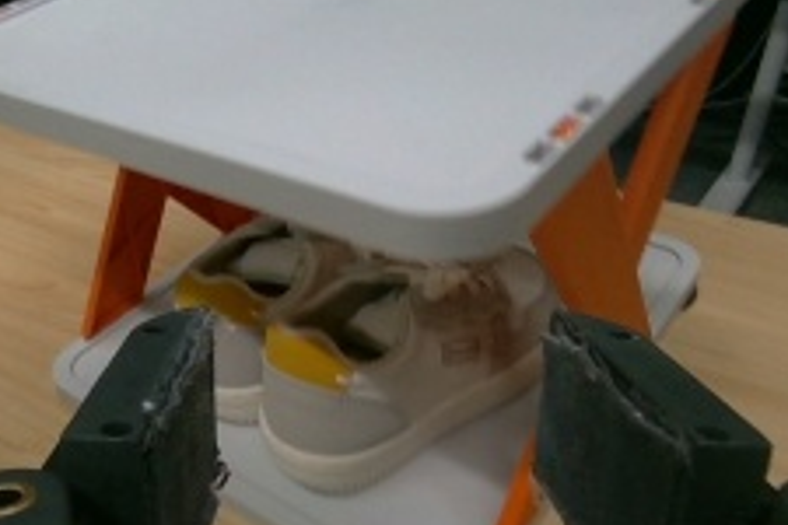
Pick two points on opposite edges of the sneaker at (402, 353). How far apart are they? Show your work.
Actual size ≈ 7.6 cm
Opposite edges: (353, 274), (449, 429)
Size in pixels = √((449 - 353)² + (429 - 274)²) = 182 px
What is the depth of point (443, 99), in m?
0.20
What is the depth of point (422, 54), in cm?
22.9
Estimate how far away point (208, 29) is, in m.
0.26
